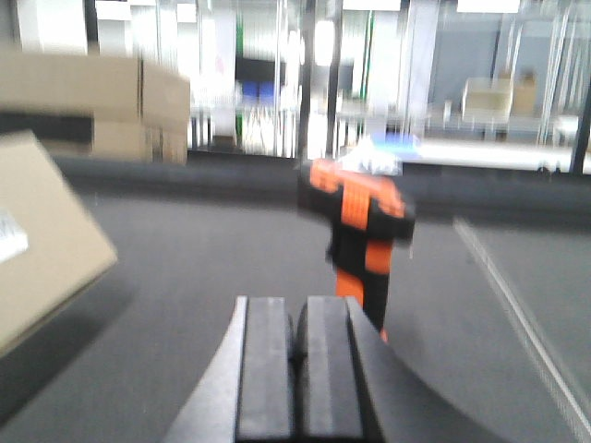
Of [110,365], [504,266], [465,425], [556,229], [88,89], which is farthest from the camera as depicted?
[88,89]

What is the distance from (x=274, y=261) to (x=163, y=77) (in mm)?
627

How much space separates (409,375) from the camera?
0.286 feet

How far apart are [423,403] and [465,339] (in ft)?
1.415

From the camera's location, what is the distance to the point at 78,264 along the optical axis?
1.439 ft

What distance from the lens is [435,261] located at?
67.5 centimetres

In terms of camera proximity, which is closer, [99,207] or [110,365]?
[110,365]

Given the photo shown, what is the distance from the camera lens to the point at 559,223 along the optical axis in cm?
84.2

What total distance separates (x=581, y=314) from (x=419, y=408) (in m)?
0.552

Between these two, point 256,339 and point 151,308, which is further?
point 151,308

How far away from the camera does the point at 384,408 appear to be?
0.242 ft

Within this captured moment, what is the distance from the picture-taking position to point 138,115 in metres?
0.985

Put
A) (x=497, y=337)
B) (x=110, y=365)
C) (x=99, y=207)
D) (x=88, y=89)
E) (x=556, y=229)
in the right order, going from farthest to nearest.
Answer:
(x=88, y=89), (x=99, y=207), (x=556, y=229), (x=497, y=337), (x=110, y=365)

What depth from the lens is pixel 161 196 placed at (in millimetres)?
992

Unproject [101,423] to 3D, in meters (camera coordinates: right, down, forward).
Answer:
(-0.141, 0.159, 0.337)

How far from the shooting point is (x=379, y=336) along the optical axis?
0.328ft

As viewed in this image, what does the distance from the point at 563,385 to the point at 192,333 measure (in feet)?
1.129

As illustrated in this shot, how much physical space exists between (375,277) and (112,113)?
0.816m

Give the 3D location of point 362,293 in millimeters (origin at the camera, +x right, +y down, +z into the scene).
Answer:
(57, 71, 378)

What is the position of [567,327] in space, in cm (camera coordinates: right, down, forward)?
(29.7, 13.0, 49.5)

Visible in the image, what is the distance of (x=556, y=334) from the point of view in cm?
47.9
